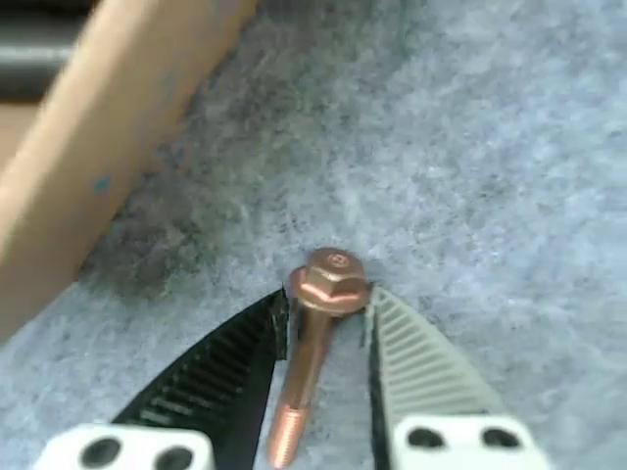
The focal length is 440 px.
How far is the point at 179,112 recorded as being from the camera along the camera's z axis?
0.348 ft

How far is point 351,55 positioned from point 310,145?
2.3cm

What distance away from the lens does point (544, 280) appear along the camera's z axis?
120 mm

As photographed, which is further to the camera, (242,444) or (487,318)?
(487,318)

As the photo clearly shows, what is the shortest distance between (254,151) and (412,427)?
74 mm

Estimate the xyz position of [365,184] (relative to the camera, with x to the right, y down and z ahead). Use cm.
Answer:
(1.4, -1.3, 11.5)

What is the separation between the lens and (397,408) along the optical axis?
3.23 inches

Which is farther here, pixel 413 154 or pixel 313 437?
pixel 313 437

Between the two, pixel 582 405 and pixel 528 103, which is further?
pixel 582 405

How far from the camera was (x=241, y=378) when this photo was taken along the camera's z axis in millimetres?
95

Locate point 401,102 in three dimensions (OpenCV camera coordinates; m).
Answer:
(0.021, -0.032, 0.107)

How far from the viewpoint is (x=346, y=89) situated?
0.351 ft

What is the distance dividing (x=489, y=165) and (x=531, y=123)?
1.3 centimetres

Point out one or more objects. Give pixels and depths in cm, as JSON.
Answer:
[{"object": "copper bolt", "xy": [311, 342], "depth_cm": 12.1}]

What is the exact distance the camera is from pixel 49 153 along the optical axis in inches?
2.38

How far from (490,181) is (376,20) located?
1.89 inches

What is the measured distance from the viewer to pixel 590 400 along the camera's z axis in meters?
0.133

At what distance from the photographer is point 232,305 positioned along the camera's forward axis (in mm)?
130
